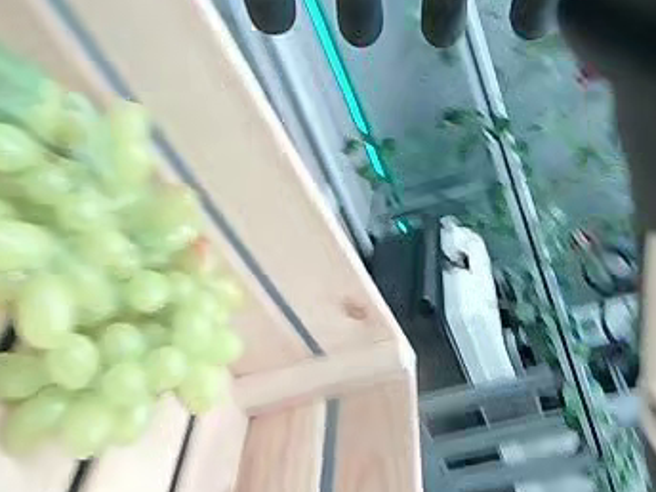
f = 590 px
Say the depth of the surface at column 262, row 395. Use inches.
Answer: Roughly 17.7 inches
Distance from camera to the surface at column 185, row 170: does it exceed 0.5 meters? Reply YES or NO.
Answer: NO
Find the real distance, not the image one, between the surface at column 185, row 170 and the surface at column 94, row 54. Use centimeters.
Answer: Roughly 7.3 centimeters
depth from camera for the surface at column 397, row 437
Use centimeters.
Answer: Roughly 40.3 centimeters
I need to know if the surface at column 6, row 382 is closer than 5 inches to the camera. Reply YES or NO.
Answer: NO
